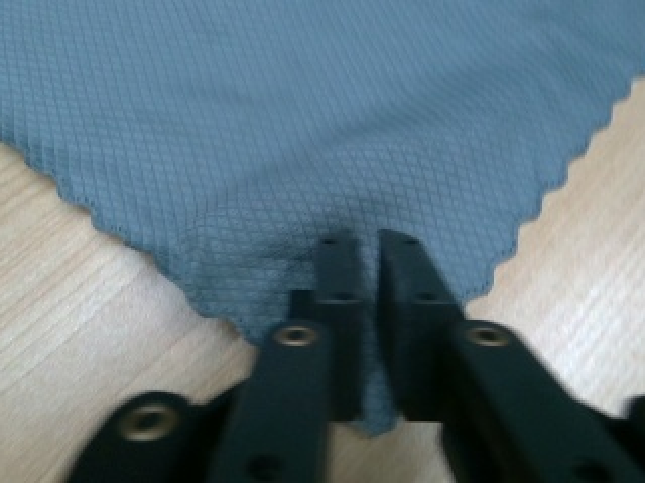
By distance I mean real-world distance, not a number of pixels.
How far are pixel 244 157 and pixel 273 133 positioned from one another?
1.1cm

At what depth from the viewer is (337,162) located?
105mm

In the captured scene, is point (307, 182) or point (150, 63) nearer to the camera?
point (307, 182)

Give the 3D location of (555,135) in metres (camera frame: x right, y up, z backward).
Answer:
(0.064, 0.029, -0.120)

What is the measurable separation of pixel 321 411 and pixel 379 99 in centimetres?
10.0

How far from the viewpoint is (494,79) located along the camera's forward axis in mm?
134

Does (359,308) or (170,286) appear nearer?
(359,308)

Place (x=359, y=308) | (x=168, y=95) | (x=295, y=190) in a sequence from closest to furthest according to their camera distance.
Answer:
1. (x=359, y=308)
2. (x=295, y=190)
3. (x=168, y=95)

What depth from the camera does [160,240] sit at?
0.328 ft

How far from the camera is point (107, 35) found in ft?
0.462

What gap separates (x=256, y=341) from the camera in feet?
0.302

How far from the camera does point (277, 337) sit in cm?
7.0

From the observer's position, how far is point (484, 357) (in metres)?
0.064

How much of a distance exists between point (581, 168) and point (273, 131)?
0.090 metres

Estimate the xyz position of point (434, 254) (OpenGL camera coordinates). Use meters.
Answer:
(0.025, -0.003, -0.099)

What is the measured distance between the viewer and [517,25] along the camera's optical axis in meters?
0.145

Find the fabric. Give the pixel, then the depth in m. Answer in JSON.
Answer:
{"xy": [299, 129], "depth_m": 0.117}

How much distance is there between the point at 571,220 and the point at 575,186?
1.1cm
